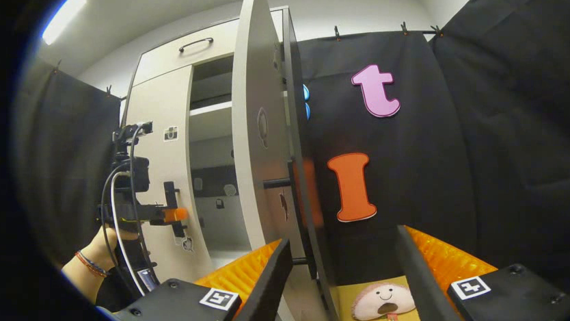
distance to pixel (x=465, y=83) minus distance to the plush toy at (x=382, y=300) = 12.7 cm
distance the plush toy at (x=382, y=300) to pixel (x=336, y=93) = 46.1 cm
dist pixel (x=199, y=264) to pixel (x=241, y=81) = 23.6 cm
Euclidean distance pixel (x=429, y=165) to pixel (x=445, y=168) = 3.9 cm
depth order pixel (x=336, y=93) vs pixel (x=199, y=264) - farther = pixel (x=336, y=93)
distance camera to pixel (x=219, y=223) = 36.6 cm
viewer distance to pixel (x=429, y=165) = 38.4 cm
